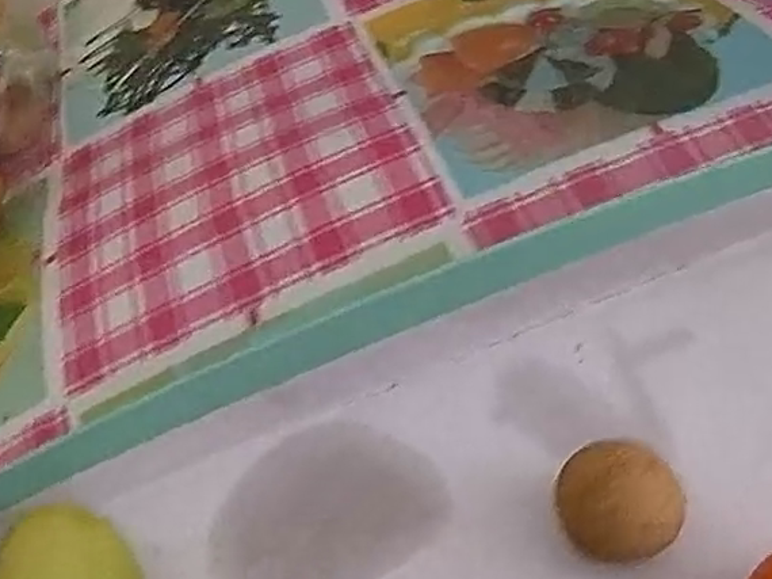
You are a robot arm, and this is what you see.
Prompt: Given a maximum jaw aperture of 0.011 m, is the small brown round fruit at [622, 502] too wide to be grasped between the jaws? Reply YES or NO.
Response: YES

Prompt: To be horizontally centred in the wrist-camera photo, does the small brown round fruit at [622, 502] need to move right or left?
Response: left

